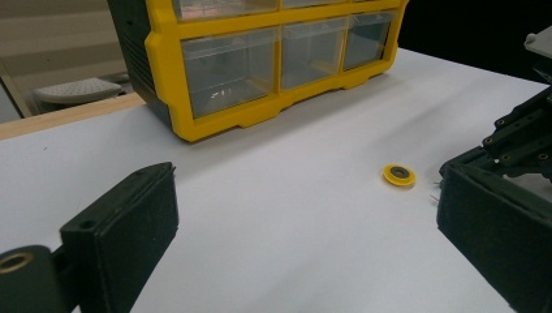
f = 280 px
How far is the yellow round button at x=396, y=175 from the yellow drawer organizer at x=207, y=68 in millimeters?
212 mm.

